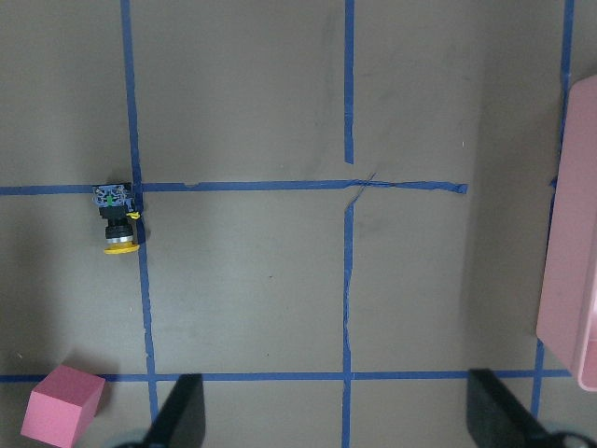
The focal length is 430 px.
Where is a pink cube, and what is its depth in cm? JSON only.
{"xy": [62, 401], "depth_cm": 47.4}
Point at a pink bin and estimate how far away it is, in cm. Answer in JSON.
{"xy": [566, 327], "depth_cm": 45.0}
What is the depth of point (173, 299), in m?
0.52
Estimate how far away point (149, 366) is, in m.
0.53
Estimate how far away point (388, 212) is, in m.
0.49
